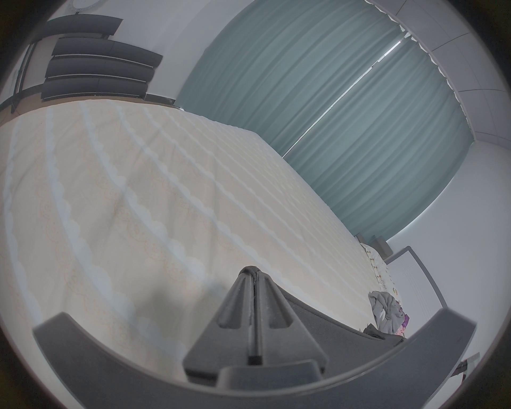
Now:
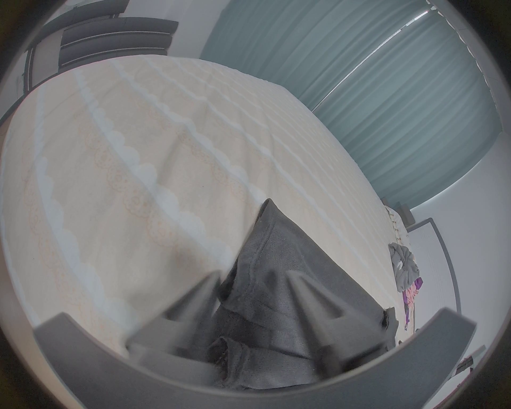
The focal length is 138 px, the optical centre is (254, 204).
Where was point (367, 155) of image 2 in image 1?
[338, 195]
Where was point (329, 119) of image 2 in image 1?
[301, 162]
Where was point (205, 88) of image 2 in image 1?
[138, 155]
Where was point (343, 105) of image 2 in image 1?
[314, 148]
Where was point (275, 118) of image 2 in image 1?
[231, 186]
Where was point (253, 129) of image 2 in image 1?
[187, 223]
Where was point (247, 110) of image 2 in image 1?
[189, 186]
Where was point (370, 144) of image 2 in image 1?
[341, 184]
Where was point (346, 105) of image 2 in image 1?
[317, 148]
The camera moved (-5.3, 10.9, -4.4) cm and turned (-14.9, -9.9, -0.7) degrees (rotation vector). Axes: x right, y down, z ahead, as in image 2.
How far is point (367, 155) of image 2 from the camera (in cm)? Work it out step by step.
Same point in image 1: (338, 195)
Lens distortion: too large to triangulate
Depth: about 117.4 cm
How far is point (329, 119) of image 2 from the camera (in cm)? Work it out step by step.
Same point in image 1: (301, 162)
Lens distortion: too large to triangulate
Depth: about 114.6 cm
